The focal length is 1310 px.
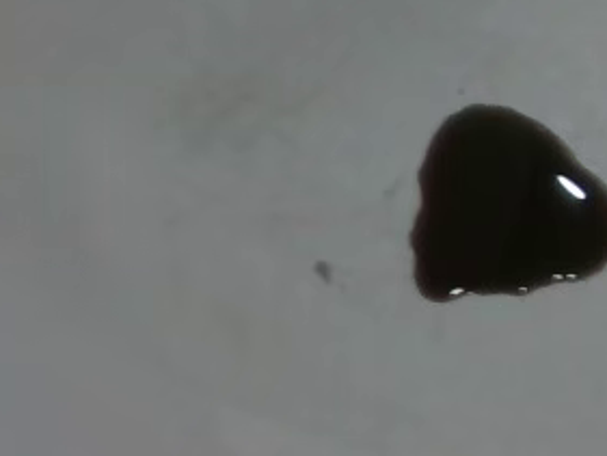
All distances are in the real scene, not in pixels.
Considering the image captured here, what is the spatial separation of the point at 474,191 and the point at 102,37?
9.6cm

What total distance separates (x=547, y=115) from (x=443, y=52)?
0.028m

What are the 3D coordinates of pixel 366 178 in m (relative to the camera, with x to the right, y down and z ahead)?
(0.014, -0.011, 0.306)

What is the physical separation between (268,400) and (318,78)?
7.8 centimetres

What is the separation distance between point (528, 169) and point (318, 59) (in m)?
0.054

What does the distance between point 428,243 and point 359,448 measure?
0.049 m

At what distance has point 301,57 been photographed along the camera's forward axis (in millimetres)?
316

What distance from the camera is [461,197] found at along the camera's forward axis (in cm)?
30.4

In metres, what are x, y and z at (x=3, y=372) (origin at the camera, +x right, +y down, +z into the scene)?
(-0.068, 0.033, 0.294)

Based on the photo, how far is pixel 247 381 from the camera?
29.1 cm

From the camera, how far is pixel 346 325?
0.965 ft

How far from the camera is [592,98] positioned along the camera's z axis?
1.020ft

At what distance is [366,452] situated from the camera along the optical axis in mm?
284

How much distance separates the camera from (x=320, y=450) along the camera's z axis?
284 mm

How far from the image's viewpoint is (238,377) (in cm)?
29.1

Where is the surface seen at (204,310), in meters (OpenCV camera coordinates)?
(-0.022, 0.018, 0.296)

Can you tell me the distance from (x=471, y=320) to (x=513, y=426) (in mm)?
25

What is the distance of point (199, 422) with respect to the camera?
288 mm
